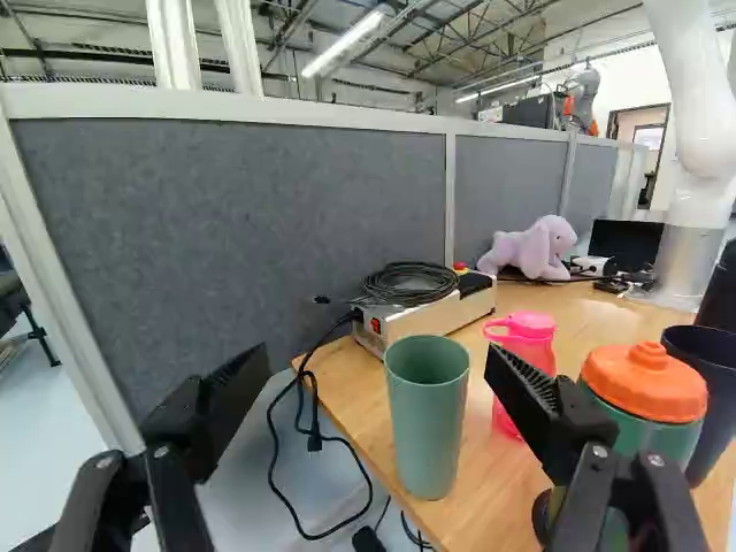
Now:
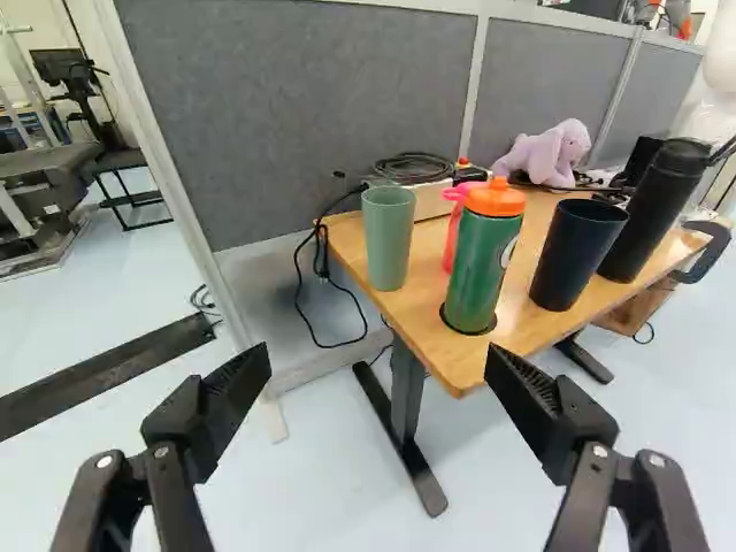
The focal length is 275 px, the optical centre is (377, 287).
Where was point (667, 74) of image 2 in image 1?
[597, 165]
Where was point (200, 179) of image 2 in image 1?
[129, 337]
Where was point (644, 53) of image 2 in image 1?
[580, 151]
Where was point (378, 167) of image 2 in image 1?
[368, 285]
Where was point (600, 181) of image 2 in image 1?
[593, 268]
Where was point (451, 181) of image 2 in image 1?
[458, 293]
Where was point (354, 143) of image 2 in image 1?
[337, 261]
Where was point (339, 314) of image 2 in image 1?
[332, 471]
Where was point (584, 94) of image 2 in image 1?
[541, 190]
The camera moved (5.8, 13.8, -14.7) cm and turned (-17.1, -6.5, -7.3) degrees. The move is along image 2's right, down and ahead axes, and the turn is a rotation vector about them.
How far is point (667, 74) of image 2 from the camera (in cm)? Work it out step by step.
Match in image 1: (597, 165)
Lens distortion: too large to triangulate
Depth by eye: about 122.6 cm
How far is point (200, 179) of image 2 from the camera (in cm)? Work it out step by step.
Match in image 1: (129, 337)
Lens distortion: small
With the camera's turn undone = (129, 337) rotated by (17.1, 6.5, 7.3) degrees = (180, 226)
Shift in y = 226 - 179 = 47 px
Pixels from centre = 226 - 287 = -61 px
Depth = (focal length * move down - pixels from centre * move ahead) / shift = (275 * 13.8 - (-61) * (-14.7)) / 47 = (3795 - 896.7) / 47 = 2898.3 / 47 = 61.7 cm
